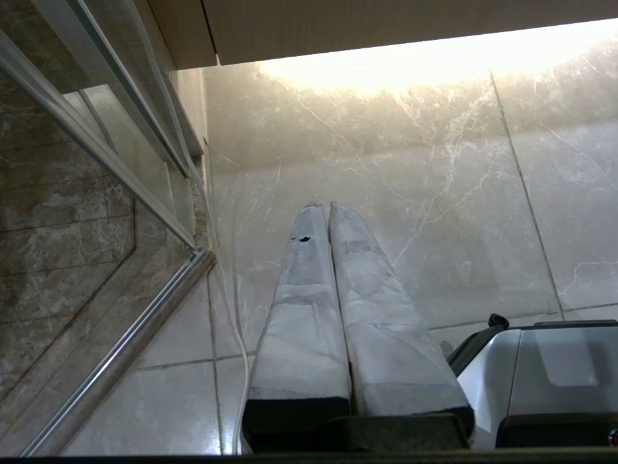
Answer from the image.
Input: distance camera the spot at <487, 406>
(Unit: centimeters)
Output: approximately 43.6 cm
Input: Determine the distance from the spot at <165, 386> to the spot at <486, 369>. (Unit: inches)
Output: approximately 18.3 in
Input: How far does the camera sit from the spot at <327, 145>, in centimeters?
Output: approximately 78.9 cm
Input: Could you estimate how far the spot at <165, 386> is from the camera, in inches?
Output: approximately 25.0 in
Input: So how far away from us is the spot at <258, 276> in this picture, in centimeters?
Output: approximately 71.0 cm
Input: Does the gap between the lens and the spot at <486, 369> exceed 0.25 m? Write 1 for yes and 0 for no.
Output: 1
